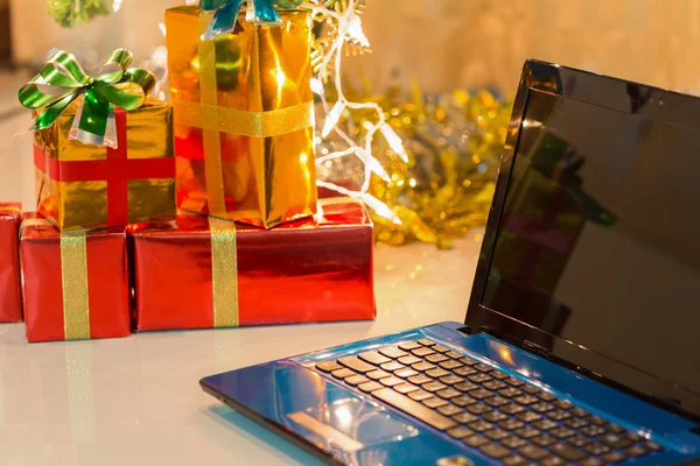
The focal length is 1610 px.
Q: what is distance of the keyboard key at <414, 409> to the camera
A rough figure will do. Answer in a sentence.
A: The keyboard key at <414, 409> lies at roughly 125 cm from the camera.
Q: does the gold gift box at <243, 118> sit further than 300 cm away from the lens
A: No
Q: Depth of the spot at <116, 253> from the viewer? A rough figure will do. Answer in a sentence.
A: The scene depth at the spot at <116, 253> is 146 cm.
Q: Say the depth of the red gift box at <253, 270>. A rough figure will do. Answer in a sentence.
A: The z-distance from the camera to the red gift box at <253, 270> is 149 cm.
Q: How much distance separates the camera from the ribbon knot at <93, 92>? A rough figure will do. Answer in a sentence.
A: Relative to the camera, the ribbon knot at <93, 92> sits at a depth of 144 cm.
